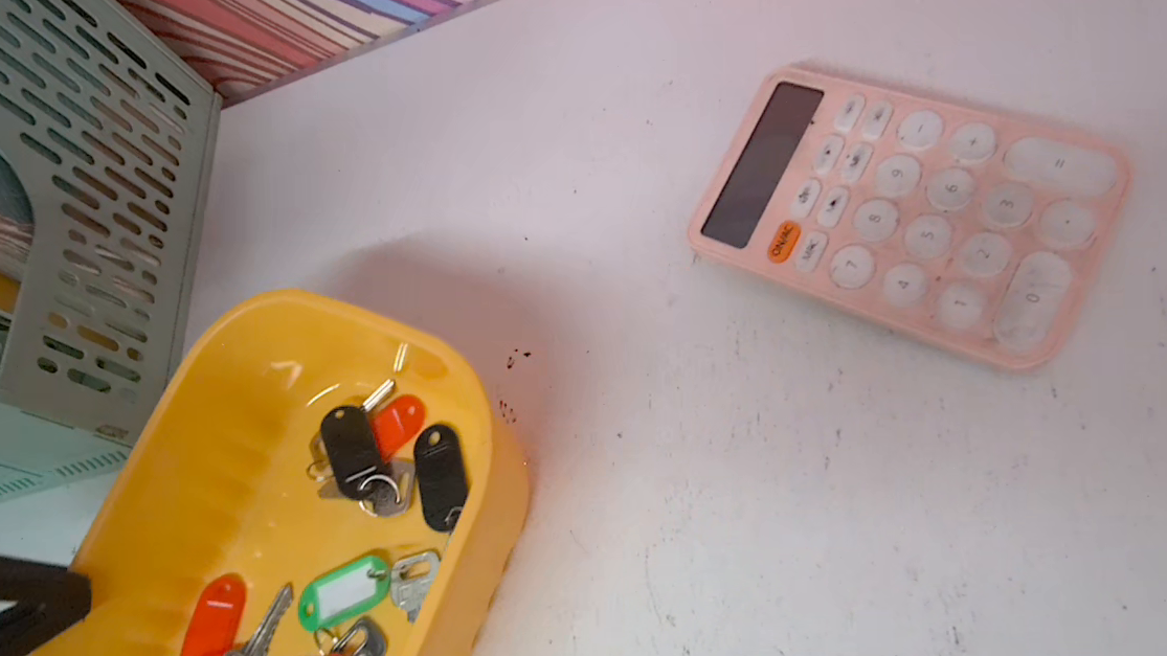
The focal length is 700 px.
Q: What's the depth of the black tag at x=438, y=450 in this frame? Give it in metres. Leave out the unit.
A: 0.325
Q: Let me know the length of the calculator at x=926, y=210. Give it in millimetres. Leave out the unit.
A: 142
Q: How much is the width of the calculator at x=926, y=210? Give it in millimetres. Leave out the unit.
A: 88
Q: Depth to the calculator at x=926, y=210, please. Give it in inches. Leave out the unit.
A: 10.4
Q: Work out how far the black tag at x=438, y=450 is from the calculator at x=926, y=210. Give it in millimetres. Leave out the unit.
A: 224
